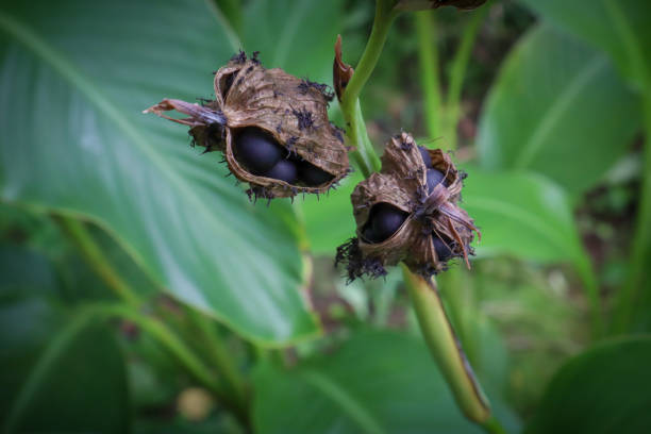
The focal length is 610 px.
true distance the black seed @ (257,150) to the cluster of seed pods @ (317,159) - 1.0 centimeters
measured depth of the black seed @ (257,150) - 10.3 centimeters
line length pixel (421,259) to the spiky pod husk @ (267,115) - 3.7 centimeters
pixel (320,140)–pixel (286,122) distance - 0.7 centimeters
